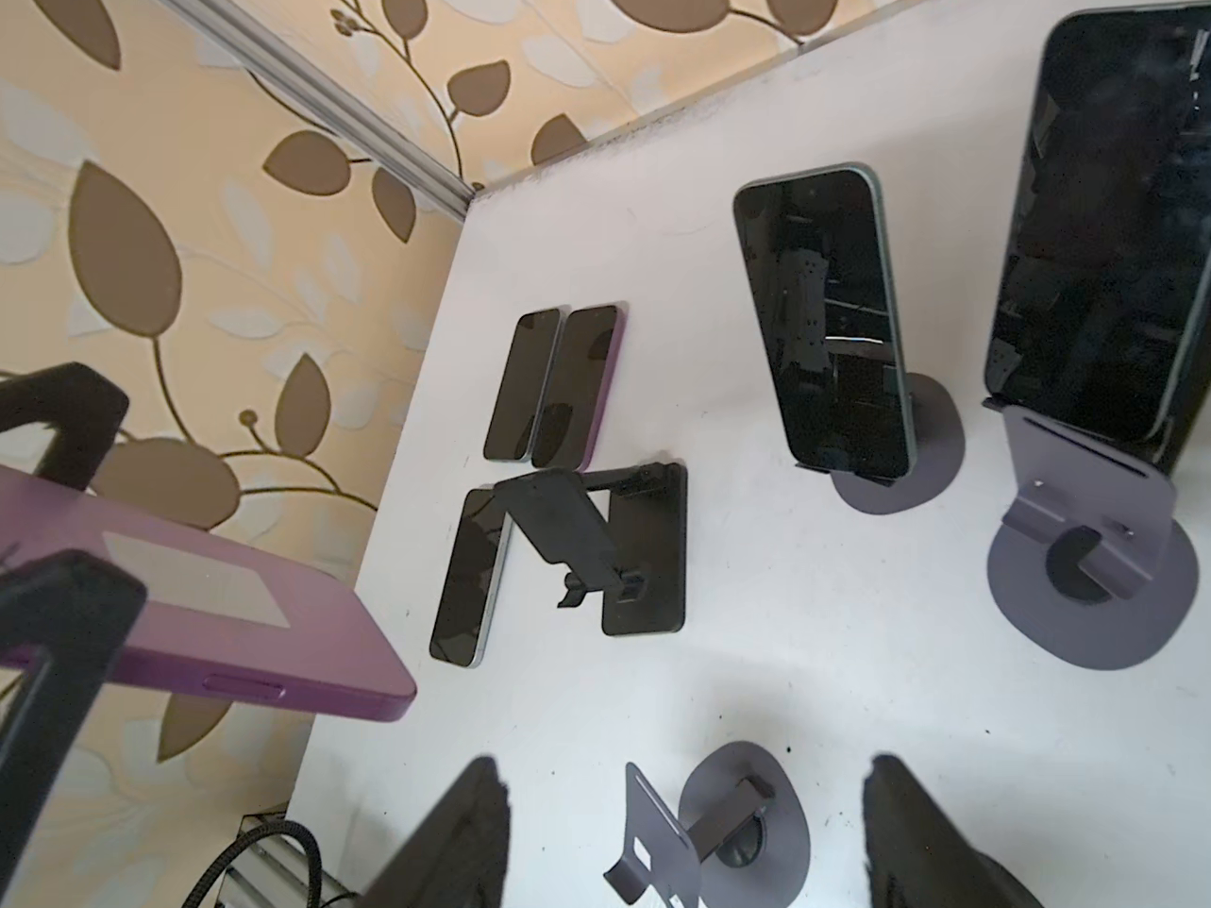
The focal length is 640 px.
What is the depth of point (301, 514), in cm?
71.4
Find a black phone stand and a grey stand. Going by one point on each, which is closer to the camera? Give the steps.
Black phone stand: pixel (640, 603), depth ~ 45.2 cm
Grey stand: pixel (734, 859), depth ~ 35.8 cm
Compare the depths: 35.8 < 45.2
Closer: grey stand
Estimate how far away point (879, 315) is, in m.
0.285
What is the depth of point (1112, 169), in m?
0.231
